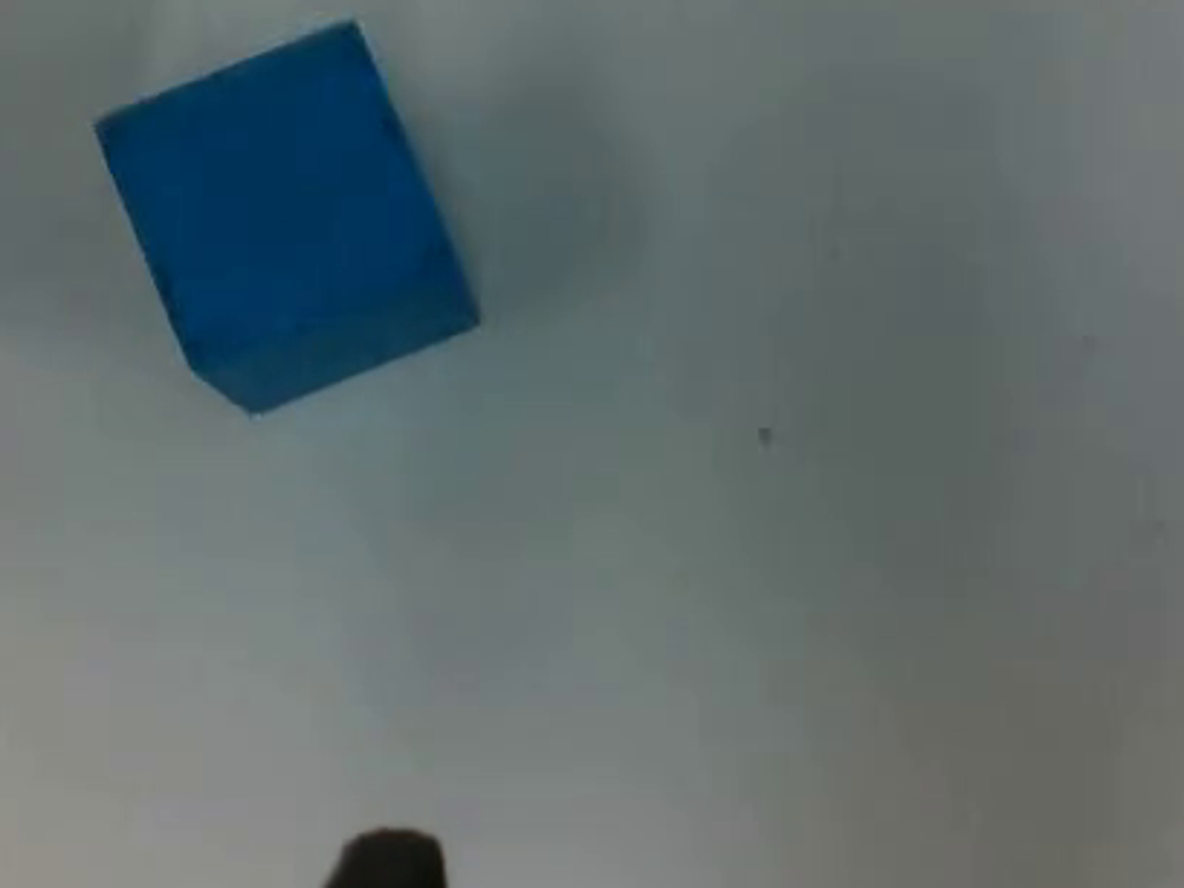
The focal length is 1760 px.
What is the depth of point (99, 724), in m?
0.340
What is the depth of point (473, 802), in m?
0.332
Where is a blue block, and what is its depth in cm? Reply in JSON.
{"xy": [290, 238], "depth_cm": 29.9}
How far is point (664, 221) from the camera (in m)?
0.349
